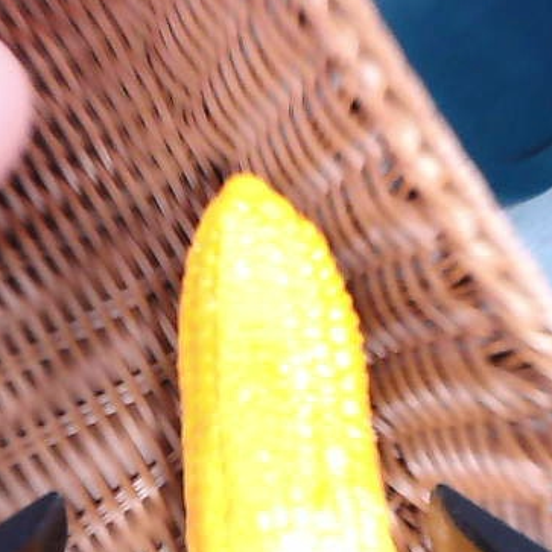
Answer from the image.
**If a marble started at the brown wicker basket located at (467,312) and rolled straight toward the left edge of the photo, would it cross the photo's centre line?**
yes

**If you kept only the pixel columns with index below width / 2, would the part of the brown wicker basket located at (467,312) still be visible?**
no

